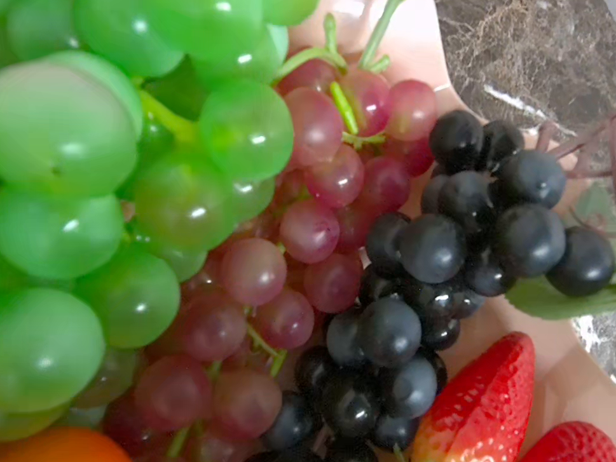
Question: Which of the point at (323, 185) and the point at (575, 274) is at the front, depth-wise? Answer in JSON.
Answer: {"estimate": "point at (575, 274)"}

Question: In this image, which is closer: the point at (98, 124) or the point at (438, 139)? Answer in JSON.
Answer: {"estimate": "point at (98, 124)"}

Question: How much depth separates the point at (117, 111) from the point at (505, 208), in cm? Answer in JSON.
Answer: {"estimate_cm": 3.9}

Question: What's the distance from my viewpoint to the point at (217, 410), in cm? Answer in JSON.
Answer: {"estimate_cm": 12.6}

